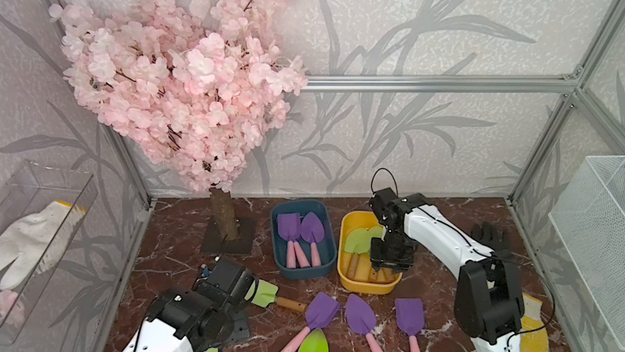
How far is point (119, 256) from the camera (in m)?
1.14
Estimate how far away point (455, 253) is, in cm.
64.3
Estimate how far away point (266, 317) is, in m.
0.97
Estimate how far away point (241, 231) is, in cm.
112.9
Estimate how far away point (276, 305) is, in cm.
98.5
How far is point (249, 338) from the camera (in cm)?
67.5
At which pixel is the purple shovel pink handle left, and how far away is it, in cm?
(288, 225), 113.4 cm
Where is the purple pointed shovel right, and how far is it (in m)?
(311, 227), 1.135 m
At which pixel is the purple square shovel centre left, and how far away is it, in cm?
(292, 236), 111.6 cm
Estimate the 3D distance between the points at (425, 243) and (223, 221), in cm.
56.2
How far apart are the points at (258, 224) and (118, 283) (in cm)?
42.1
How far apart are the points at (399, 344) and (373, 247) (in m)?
0.24
